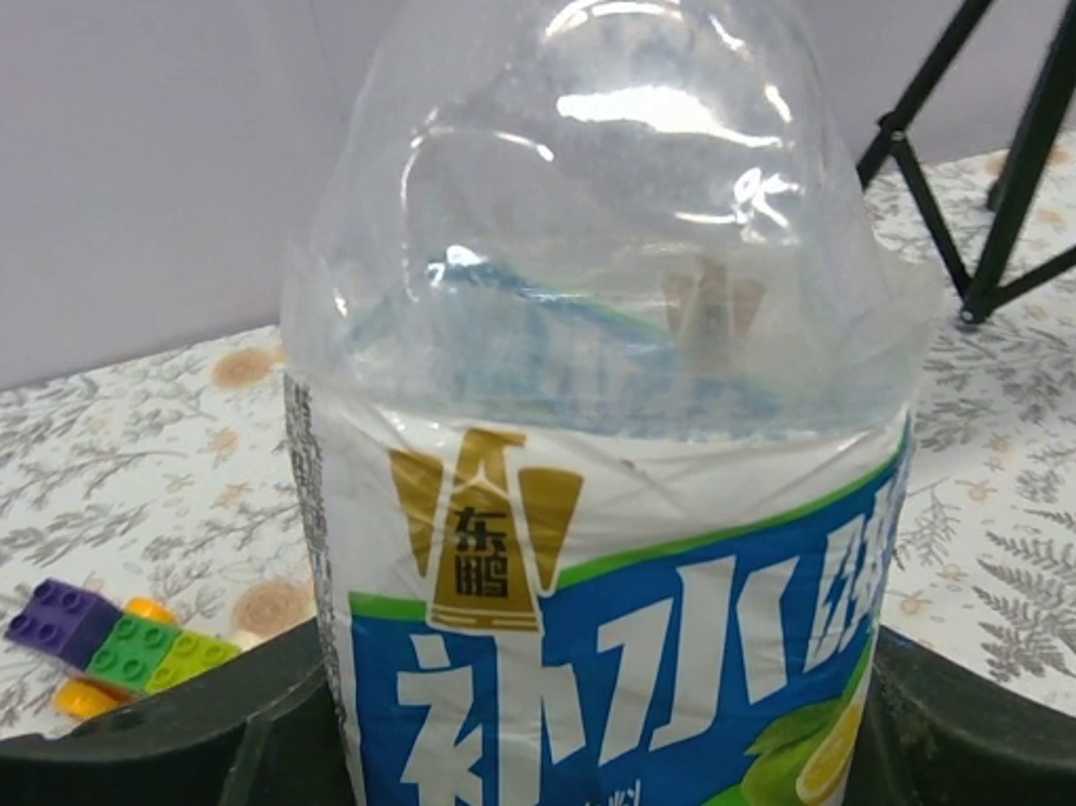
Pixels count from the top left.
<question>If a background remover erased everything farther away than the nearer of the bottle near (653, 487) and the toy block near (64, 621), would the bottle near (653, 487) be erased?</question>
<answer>no</answer>
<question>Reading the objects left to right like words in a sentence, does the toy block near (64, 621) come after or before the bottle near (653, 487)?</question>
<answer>before</answer>
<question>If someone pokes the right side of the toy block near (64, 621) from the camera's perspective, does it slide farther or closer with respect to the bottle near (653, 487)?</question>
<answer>farther</answer>
